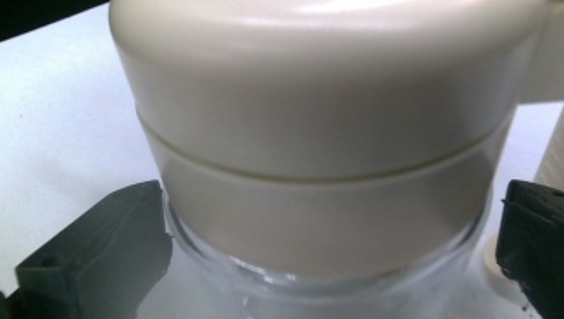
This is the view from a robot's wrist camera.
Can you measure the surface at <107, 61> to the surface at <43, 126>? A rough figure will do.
Roughly 9 cm.
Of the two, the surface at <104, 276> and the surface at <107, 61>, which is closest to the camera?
The surface at <104, 276>.
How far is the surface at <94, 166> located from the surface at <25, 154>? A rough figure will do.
Roughly 5 cm.
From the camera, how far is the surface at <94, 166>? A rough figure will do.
Roughly 22 cm.
